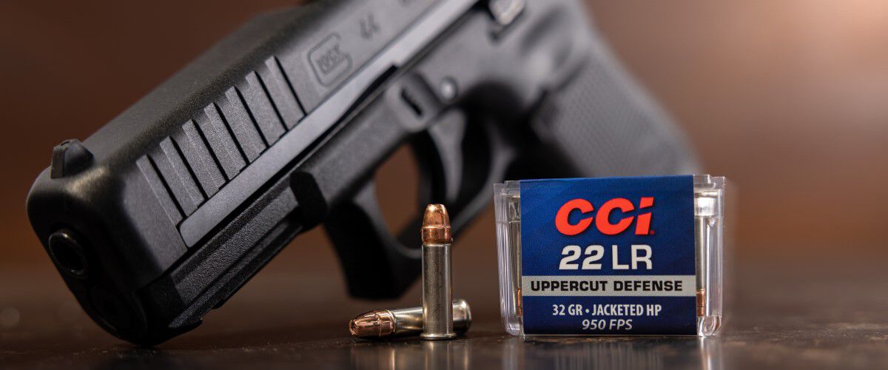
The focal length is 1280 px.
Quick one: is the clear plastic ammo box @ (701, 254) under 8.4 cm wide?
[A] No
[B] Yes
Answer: [B] Yes
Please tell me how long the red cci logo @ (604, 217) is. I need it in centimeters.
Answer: 1.8 cm
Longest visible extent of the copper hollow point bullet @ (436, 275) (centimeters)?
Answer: 2.6 cm
